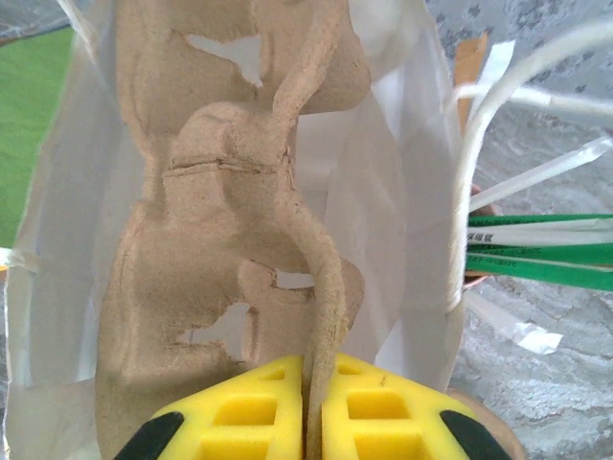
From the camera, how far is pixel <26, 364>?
The depth is 11.6 centimetres.
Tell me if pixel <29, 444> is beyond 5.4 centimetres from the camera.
Yes
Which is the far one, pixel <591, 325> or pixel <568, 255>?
Looks like pixel <591, 325>.
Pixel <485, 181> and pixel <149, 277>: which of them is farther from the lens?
My answer is pixel <485, 181>.
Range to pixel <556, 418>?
Maybe 36.6 centimetres.
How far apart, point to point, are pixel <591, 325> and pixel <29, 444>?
Looks like 48.1 centimetres.
